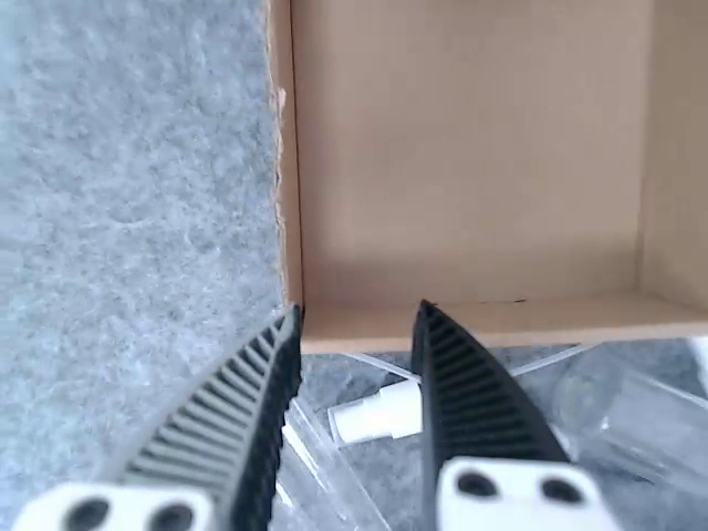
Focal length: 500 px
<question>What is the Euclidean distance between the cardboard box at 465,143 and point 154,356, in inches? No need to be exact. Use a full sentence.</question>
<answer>Measured point to point, the cardboard box at 465,143 and point 154,356 are 6 inches apart.</answer>
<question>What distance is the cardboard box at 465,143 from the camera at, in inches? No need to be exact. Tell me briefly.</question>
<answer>The depth at the cardboard box at 465,143 is 8 inches.</answer>
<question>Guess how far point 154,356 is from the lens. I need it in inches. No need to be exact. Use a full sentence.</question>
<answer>The distance from the camera to point 154,356 comes out to 8 inches.</answer>
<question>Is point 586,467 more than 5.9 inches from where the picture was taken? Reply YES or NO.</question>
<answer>YES</answer>
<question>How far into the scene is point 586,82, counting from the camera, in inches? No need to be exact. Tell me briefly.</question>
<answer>In camera coordinates, point 586,82 has a depth of 8 inches.</answer>
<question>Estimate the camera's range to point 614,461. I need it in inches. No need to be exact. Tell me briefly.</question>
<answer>Measured from the camera, point 614,461 is 9 inches away.</answer>
